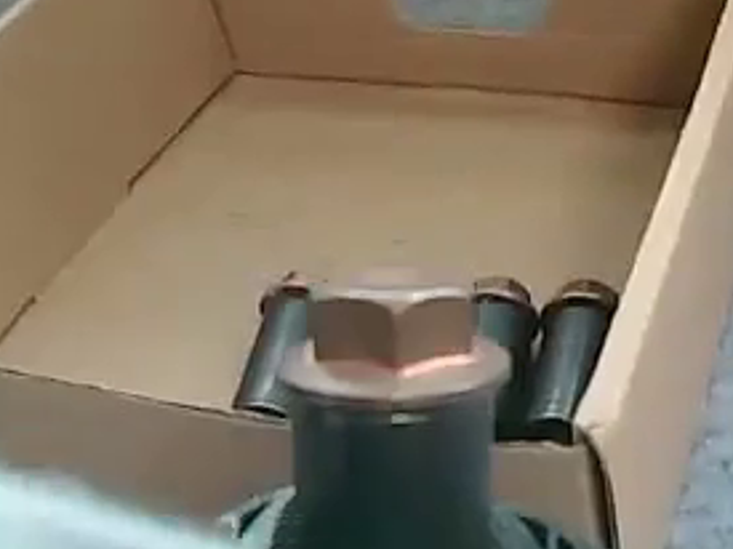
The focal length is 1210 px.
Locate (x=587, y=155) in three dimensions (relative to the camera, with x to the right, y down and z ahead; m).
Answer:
(0.063, -0.034, 0.341)

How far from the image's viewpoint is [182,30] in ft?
1.264

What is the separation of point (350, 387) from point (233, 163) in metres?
0.273

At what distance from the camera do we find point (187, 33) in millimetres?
388

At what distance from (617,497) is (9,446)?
4.58 inches

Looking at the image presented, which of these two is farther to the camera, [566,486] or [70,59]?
[70,59]

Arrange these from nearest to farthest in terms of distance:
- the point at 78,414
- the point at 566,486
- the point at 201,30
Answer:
the point at 566,486
the point at 78,414
the point at 201,30

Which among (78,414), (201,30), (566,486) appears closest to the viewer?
(566,486)

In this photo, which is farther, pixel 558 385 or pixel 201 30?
pixel 201 30

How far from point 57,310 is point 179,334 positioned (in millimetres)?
39

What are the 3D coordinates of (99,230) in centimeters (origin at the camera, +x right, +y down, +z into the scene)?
(-7.6, -1.3, 36.0)

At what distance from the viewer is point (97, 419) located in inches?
8.51

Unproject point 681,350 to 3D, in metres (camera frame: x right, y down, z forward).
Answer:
(0.059, 0.014, 0.222)

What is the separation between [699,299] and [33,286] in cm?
18.4

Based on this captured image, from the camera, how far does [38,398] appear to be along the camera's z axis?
0.221 metres

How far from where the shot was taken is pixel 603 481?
182 mm

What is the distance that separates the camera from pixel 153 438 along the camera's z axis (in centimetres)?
21.1

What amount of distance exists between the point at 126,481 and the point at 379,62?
0.645 feet

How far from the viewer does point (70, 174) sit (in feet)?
1.132

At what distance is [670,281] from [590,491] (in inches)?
1.59

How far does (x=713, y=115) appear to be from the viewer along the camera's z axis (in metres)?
0.225

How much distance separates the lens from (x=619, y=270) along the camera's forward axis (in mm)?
301
